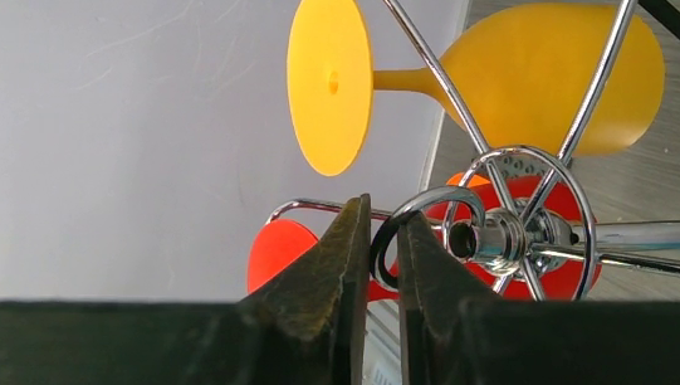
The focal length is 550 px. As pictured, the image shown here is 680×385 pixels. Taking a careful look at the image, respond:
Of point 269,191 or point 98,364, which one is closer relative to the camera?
point 98,364

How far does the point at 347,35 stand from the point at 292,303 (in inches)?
5.71

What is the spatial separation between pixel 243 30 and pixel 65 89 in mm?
188

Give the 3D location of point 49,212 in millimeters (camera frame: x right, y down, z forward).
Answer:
(-296, 18, 589)

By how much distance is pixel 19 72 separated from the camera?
0.532 meters

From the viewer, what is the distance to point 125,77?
575 millimetres

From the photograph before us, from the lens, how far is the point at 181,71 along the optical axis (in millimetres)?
598

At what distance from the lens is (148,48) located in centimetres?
57.6

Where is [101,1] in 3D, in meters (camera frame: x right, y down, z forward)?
(-0.232, -0.187, 0.542)

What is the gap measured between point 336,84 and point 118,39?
1.389ft

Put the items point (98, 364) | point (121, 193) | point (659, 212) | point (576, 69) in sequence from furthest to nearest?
point (121, 193), point (659, 212), point (576, 69), point (98, 364)

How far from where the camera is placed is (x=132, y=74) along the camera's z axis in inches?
22.74

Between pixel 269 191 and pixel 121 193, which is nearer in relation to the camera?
pixel 121 193

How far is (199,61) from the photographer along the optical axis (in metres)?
0.602

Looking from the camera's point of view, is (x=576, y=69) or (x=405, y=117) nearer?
(x=576, y=69)

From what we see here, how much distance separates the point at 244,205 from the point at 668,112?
47.8 cm

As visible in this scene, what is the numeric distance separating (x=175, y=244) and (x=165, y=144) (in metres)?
0.124

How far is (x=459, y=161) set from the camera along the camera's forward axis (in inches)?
25.87

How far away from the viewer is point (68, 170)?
583mm

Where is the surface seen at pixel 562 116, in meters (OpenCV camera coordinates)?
(0.103, -0.035, 0.241)

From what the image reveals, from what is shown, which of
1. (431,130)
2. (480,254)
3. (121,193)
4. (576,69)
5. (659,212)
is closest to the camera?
(480,254)

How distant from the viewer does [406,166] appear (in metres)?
0.782
